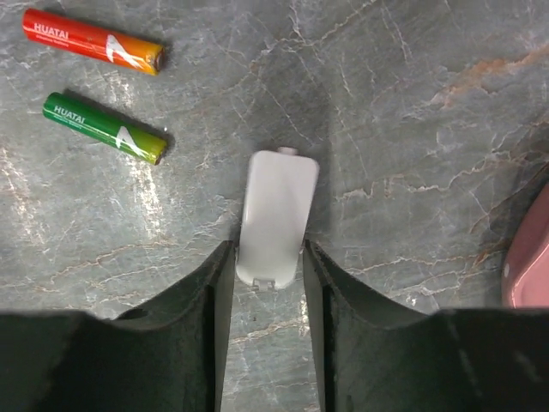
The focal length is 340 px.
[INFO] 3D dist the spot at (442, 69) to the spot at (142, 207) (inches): 5.2
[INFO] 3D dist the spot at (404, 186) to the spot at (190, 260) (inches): 4.0
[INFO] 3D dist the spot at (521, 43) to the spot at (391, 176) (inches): 2.6
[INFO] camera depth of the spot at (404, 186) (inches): 5.8
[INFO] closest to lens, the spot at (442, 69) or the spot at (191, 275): spot at (191, 275)
